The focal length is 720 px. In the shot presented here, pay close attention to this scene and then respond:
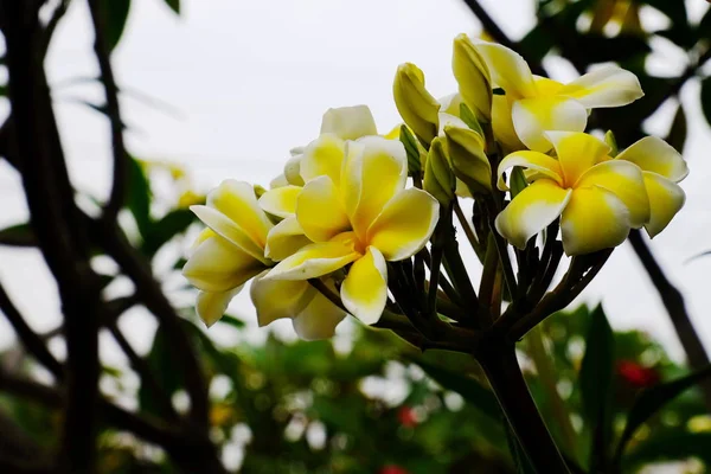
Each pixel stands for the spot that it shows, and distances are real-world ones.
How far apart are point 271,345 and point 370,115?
3.71 ft

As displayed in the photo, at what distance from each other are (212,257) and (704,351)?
0.49 meters

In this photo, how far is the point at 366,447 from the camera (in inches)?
43.9

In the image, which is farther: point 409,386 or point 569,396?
point 409,386

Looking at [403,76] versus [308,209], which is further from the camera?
[403,76]

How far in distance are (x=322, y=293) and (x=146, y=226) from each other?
2.39 feet

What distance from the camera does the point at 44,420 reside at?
158 cm

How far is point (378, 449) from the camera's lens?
1.13m

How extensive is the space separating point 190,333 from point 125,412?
29cm

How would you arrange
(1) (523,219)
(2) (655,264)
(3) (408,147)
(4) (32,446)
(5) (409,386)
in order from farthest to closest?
(5) (409,386)
(4) (32,446)
(2) (655,264)
(3) (408,147)
(1) (523,219)

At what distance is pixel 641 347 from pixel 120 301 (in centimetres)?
97

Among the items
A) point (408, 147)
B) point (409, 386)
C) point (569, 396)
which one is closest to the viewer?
point (408, 147)

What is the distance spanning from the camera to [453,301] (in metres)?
0.28

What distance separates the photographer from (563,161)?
26cm

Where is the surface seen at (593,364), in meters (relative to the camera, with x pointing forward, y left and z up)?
(0.49, -0.16, -0.09)

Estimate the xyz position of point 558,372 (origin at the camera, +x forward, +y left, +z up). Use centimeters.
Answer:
(111, -31, -21)

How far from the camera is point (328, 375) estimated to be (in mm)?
1359

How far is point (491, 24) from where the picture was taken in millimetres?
618

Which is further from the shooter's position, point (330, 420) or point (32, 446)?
point (330, 420)

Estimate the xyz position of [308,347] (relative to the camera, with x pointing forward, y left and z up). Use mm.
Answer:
(1386, 90, -214)

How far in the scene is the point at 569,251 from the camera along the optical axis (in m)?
0.24

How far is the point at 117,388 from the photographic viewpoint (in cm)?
141

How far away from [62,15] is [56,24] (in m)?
0.01
